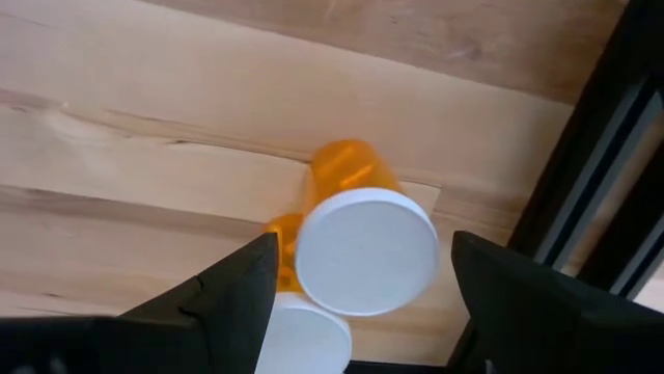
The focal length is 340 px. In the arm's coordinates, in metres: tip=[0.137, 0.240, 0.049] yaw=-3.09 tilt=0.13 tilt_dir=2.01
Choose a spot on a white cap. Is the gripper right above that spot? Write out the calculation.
White cap: pixel (367, 254)
Spot straight below the gripper: (372, 245)
Offset right in the picture ≈ -0.002 m
Offset up in the picture ≈ -0.001 m
Picture right, in the arm's axes = (cos(yaw), sin(yaw)) = (cos(-3.09), sin(-3.09)) = (-0.999, -0.052)
Picture up, in the arm's axes = (-sin(yaw), cos(yaw)) = (0.052, -0.999)
Move = offset right × picture right + offset up × picture up = -0.002 × (-0.999, -0.052) + (-0.001) × (0.052, -0.999) = (0.002, 0.001) m
Target = tip + move = (0.137, 0.240) + (0.002, 0.001) = (0.139, 0.241) m
Length of the move = √(0.002² + 0.001²) = 0.002 m
Lined up (within 0.02 m)? 0.002 < 0.02, so yes
